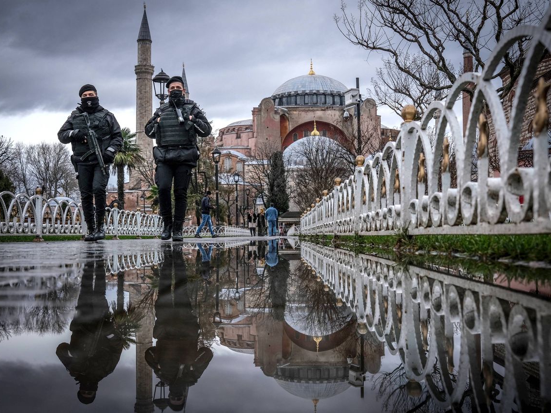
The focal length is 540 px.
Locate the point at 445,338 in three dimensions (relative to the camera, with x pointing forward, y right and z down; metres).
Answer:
(1.21, 0.38, 0.30)

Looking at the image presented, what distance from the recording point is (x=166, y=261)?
419 centimetres

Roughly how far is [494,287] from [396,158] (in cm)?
280

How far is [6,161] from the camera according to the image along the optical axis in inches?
1822

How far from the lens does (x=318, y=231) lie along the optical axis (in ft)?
44.5

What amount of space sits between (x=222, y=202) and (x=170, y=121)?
1887 inches

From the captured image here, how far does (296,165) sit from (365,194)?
51.3m

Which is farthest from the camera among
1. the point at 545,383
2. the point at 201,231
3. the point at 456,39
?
the point at 201,231

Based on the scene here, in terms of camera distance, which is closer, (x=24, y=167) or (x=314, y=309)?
(x=314, y=309)

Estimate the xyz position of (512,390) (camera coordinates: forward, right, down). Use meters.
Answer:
(0.80, 0.35, 0.27)

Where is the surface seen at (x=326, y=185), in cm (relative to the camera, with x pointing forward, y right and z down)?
(4012, 381, -156)

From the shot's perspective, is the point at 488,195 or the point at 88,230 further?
the point at 88,230

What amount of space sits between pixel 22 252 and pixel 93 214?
12.0 feet

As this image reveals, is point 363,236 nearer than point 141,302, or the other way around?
point 141,302

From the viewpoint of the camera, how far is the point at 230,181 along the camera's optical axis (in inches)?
2534

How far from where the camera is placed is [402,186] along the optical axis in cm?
440

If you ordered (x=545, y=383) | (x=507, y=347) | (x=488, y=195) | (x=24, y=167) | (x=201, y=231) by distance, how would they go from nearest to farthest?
(x=545, y=383)
(x=507, y=347)
(x=488, y=195)
(x=201, y=231)
(x=24, y=167)

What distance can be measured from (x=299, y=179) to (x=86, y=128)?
41877 millimetres

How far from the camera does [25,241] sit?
10.6m

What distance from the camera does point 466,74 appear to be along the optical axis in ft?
9.73

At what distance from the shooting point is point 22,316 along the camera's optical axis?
150cm

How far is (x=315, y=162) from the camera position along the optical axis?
43.2 m

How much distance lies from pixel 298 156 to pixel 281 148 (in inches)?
476
